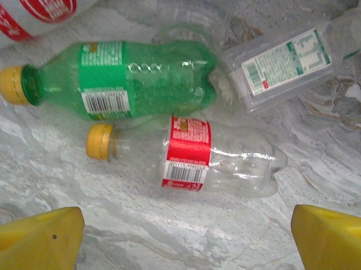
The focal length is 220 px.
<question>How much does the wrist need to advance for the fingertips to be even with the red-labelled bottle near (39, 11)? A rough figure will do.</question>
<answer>0.12 meters</answer>
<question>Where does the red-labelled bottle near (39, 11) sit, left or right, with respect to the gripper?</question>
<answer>left</answer>
